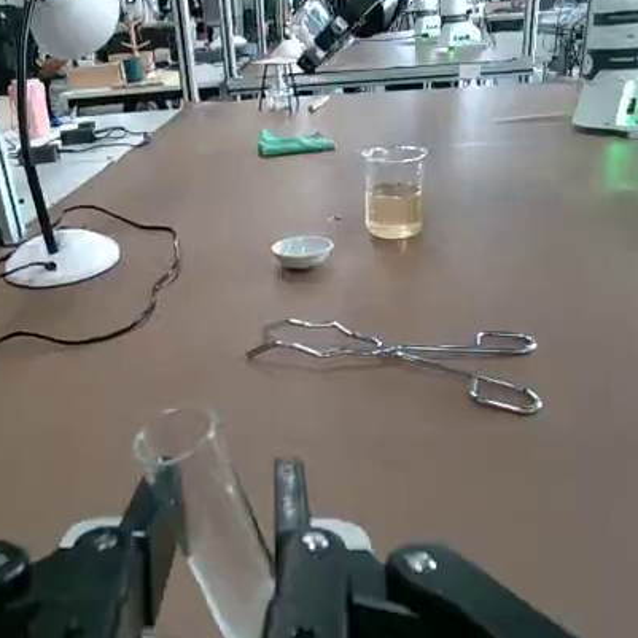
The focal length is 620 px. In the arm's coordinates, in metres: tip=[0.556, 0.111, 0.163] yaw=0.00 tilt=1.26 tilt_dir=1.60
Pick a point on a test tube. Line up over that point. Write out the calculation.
Test tube: at (202, 513)
Going straight down, the gripper lands at: (227, 490)
Gap right in the picture ≈ -0.003 m
Gap up in the picture ≈ -0.019 m
Picture right, in the arm's axes = (cos(yaw), sin(yaw)) = (cos(0.00), sin(0.00)) = (1.000, 0.000)
Picture up, in the arm's axes = (-sin(yaw), cos(yaw)) = (0.000, 1.000)
Move = gap right * picture right + gap up * picture up = -0.003 * (1.000, 0.000) + (-0.019) * (0.000, 1.000) = (-0.003, -0.019) m
New position = tip + move = (0.556, 0.111) + (-0.003, -0.019) = (0.553, 0.092) m
Distance to move = sqrt((-0.003)^2 + (-0.019)^2) = 0.019 m
Lined up before the move (within 0.02 m)? 0.019 < 0.02, so yes
